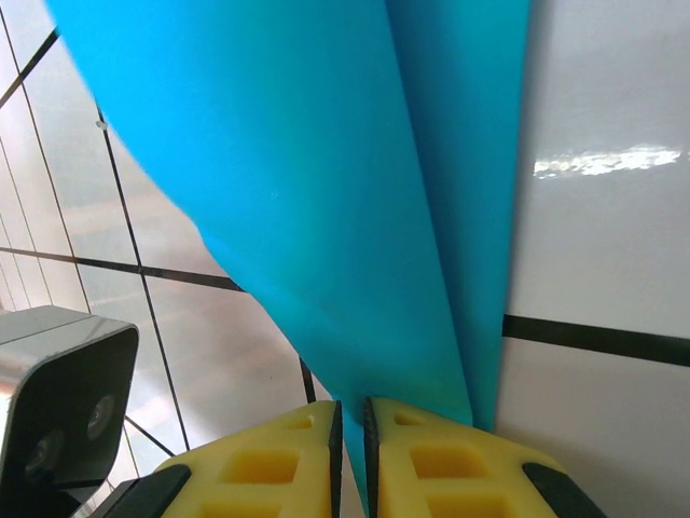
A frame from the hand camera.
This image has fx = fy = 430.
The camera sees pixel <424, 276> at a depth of 3 inches.
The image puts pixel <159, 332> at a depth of 7 inches.
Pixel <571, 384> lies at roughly 3 inches from the camera.
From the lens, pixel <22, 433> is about 3 inches away.
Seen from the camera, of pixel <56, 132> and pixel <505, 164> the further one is pixel <56, 132>.
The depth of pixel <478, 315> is 3 inches.
